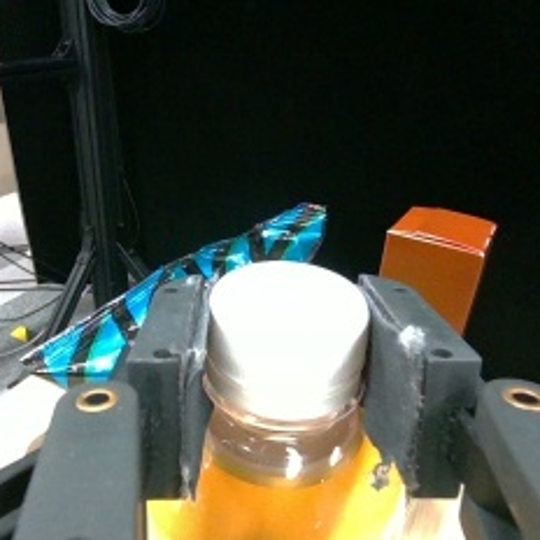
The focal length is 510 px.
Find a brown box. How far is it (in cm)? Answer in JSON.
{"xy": [438, 238], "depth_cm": 25.5}
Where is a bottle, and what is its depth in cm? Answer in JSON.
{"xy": [301, 496], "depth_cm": 8.7}
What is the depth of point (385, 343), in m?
0.086
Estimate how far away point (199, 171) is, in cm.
128.1
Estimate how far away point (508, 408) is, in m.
0.067
